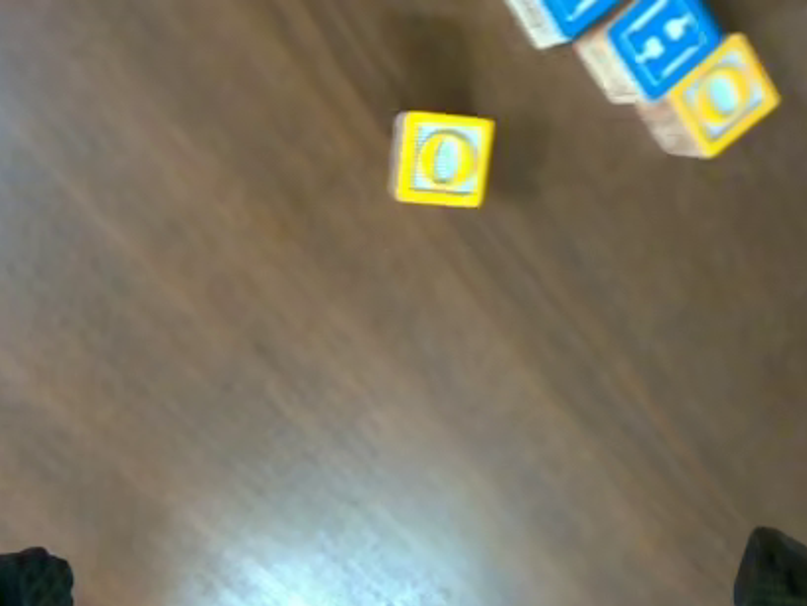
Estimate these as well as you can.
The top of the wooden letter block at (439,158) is 3.5 cm above the table.
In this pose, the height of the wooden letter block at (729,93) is 3.4 cm.
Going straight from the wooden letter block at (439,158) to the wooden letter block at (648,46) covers 8.0 cm.
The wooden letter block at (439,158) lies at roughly 22.1 cm from the camera.
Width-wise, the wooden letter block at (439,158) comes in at 3.3 cm.
